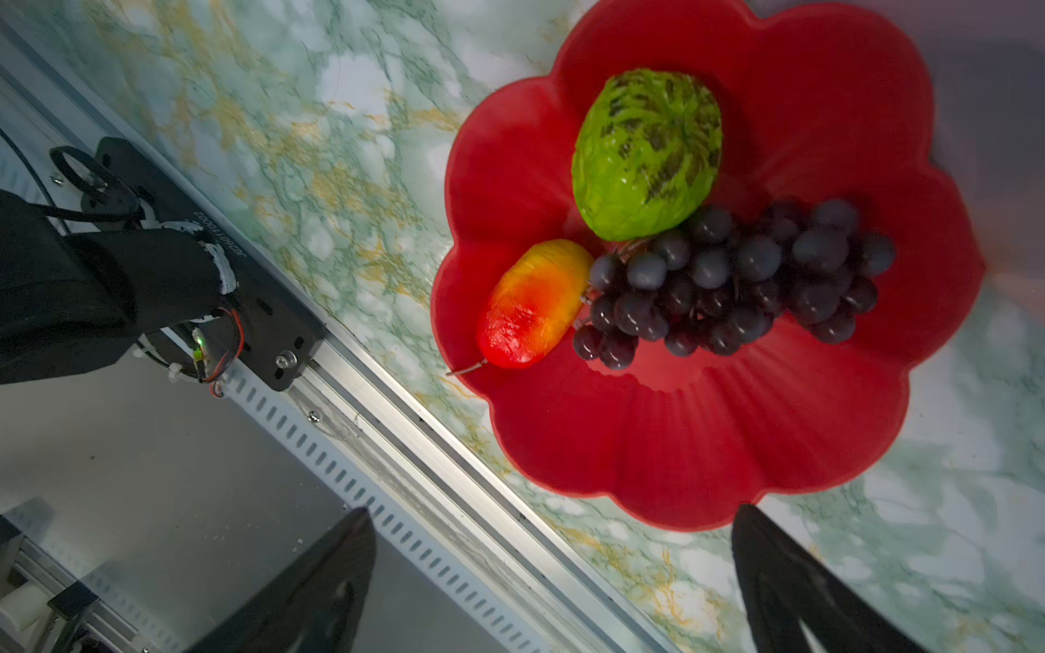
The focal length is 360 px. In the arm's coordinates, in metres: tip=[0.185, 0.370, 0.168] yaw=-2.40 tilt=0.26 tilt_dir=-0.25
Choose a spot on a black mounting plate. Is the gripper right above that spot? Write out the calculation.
Black mounting plate: at (271, 333)
Going straight down, the gripper lands at: (579, 341)
Error right in the image ~ -0.232 m
Error up in the image ~ -0.005 m (measured parallel to the ground, though from here the point appears above the landing spot)
Image right, in the arm's axes = (cos(yaw), sin(yaw)) = (cos(-2.40), sin(-2.40)) = (-0.737, -0.675)
Image up, in the arm's axes = (-sin(yaw), cos(yaw)) = (0.675, -0.737)
Move = error right * image right + error up * image up = -0.232 * (-0.737, -0.675) + (-0.005) * (0.675, -0.737) = (0.168, 0.160) m
New position = tip + move = (0.185, 0.370) + (0.168, 0.160) = (0.353, 0.530) m
Length of the move = sqrt(0.168**2 + 0.160**2) = 0.232 m
Lined up (within 0.02 m)? 0.232 >= 0.02, so no
